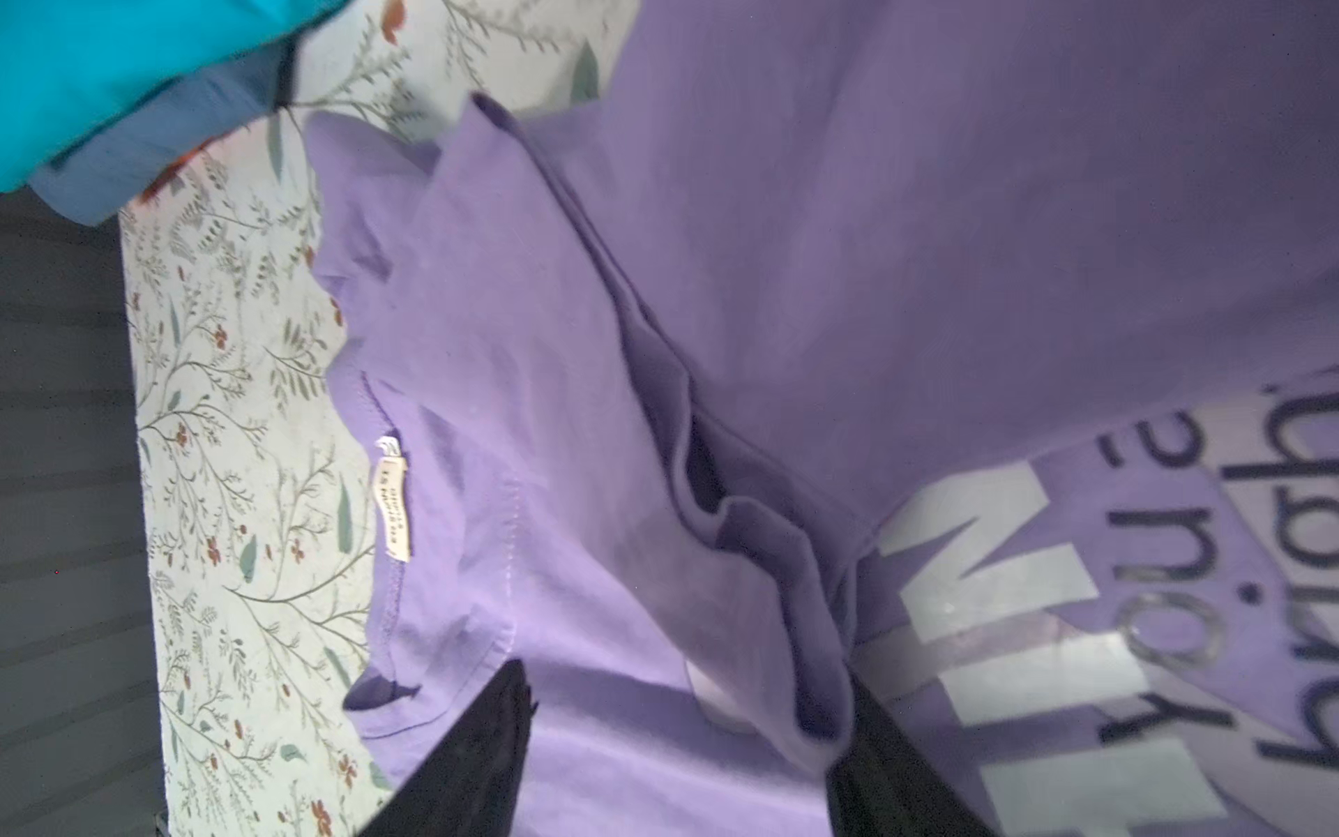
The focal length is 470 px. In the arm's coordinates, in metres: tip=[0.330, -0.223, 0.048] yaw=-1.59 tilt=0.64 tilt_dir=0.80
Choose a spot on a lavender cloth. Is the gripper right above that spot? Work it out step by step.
Lavender cloth: pixel (950, 231)
Spot straight below the gripper: (726, 618)
Gap right in the picture ≈ 0.048 m
Gap up in the picture ≈ 0.083 m
Picture right, in the arm's axes = (cos(yaw), sin(yaw)) = (cos(-1.59), sin(-1.59)) = (-0.019, -1.000)
Picture up, in the arm's axes = (-sin(yaw), cos(yaw)) = (1.000, -0.019)
Move = gap right × picture right + gap up × picture up = 0.048 × (-0.019, -1.000) + 0.083 × (1.000, -0.019) = (0.082, -0.050) m
Goal = tip + move = (0.330, -0.223) + (0.082, -0.050) = (0.412, -0.273) m
Distance to move = √(0.082² + (-0.050)²) = 0.096 m
Lined up (within 0.02 m)? 0.096 ≥ 0.02, so no
